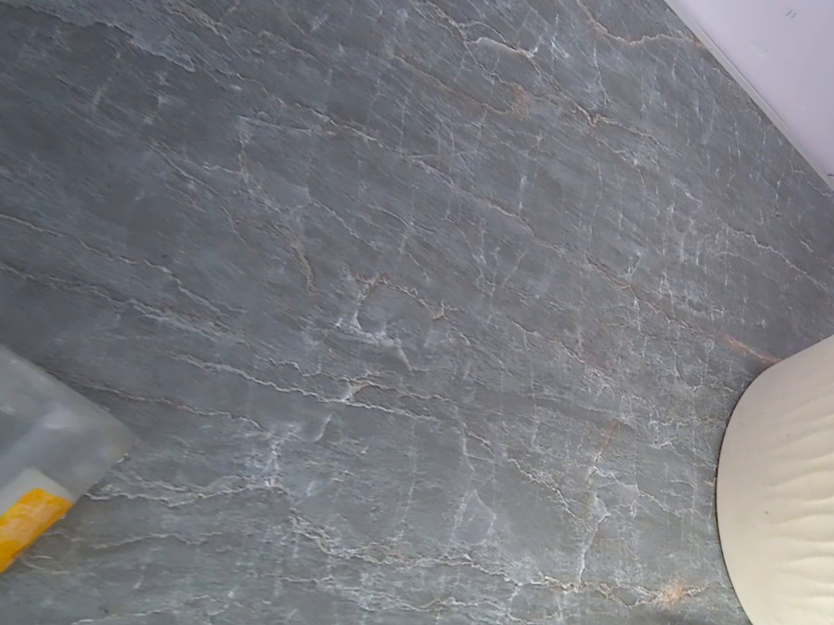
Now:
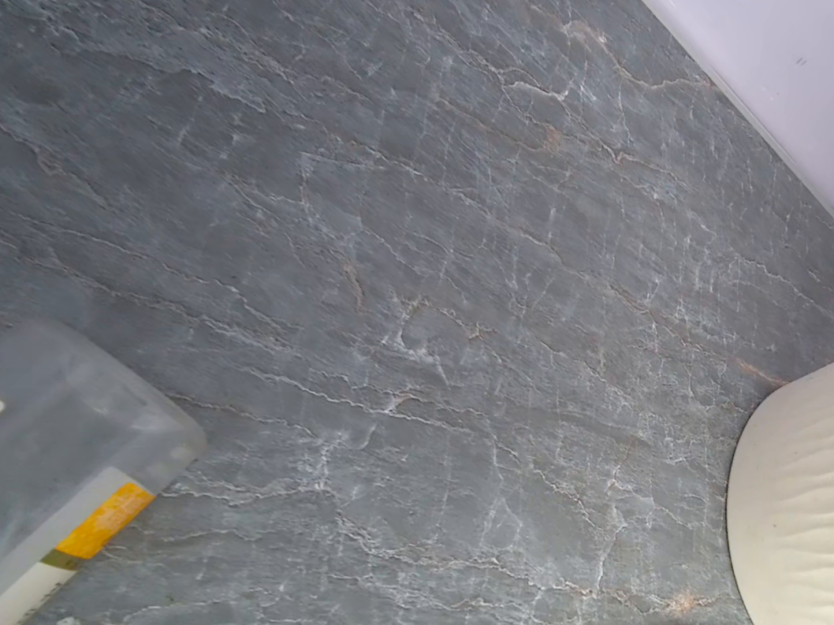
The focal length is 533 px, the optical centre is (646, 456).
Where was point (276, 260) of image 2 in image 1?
[213, 236]
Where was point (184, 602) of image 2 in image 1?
[121, 614]
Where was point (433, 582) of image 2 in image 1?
[399, 582]
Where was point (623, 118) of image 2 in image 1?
[599, 77]
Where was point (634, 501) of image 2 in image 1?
[617, 489]
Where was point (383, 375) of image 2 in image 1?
[338, 361]
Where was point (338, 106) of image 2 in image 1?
[279, 64]
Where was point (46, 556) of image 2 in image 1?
out of view
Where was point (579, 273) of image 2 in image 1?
[554, 246]
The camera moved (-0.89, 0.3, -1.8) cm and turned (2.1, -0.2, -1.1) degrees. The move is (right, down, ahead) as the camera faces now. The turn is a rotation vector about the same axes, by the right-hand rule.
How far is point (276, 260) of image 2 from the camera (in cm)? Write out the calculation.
In image 1: (213, 236)
Lens distortion: small, but non-square pixels can throw off triangulation
Estimated depth ≈ 24.1 cm
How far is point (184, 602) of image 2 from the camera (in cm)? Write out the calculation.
In image 1: (121, 614)
Lens distortion: small, but non-square pixels can throw off triangulation
Estimated depth ≈ 20.7 cm
